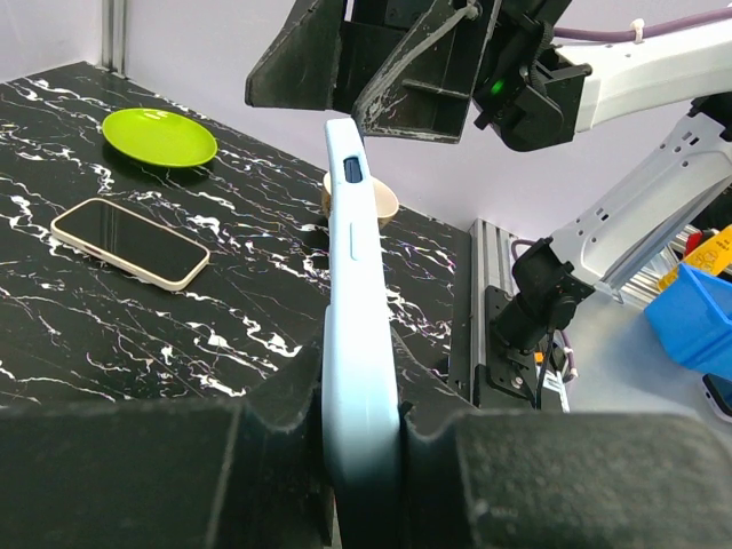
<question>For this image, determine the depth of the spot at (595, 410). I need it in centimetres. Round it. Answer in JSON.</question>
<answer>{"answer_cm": 59}</answer>
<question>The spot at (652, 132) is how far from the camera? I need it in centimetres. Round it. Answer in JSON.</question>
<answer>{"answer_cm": 73}</answer>
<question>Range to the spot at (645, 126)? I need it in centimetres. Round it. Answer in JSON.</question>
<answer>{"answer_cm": 73}</answer>
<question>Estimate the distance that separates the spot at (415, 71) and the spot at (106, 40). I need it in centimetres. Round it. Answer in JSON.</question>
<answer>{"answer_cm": 80}</answer>
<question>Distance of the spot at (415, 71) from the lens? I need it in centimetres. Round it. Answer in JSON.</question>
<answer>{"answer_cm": 21}</answer>
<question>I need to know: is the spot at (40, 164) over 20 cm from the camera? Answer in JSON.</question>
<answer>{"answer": true}</answer>
